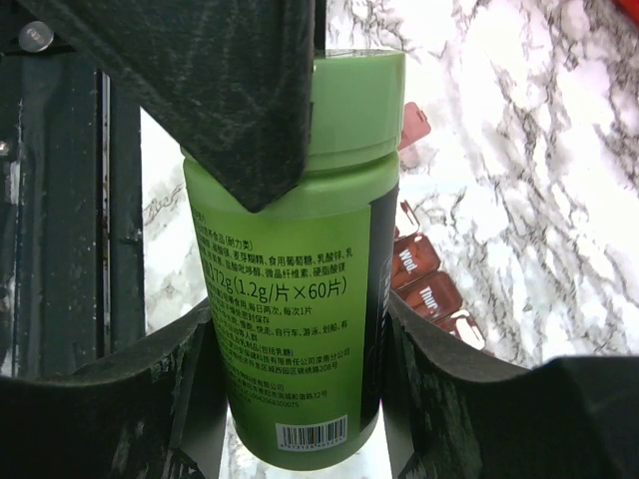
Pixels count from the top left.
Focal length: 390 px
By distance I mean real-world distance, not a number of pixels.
### Kindly provide the distance between the spot at pixel [103, 147] and the spot at pixel [289, 166].
31.7 centimetres.

### please estimate depth for the spot at pixel [309, 427]
10.1 centimetres.

### How far does the spot at pixel [289, 166] lie from the point of view of this shot?
6.4 centimetres.

### What depth would a depth sensor at the camera report for the spot at pixel [103, 147]?
32.0 centimetres.

### If I'm looking through this camera, how far away is the spot at pixel [225, 309]?
9.1 centimetres.

### Depth comparison between the spot at pixel [170, 456] and the spot at pixel [485, 102]: which is farther?
The spot at pixel [485, 102].

### In this picture, how far from the camera is the spot at pixel [592, 347]?
26.9 centimetres.

### In the actual world, the spot at pixel [485, 102] is how far from the spot at pixel [309, 427]?
29.4 centimetres.

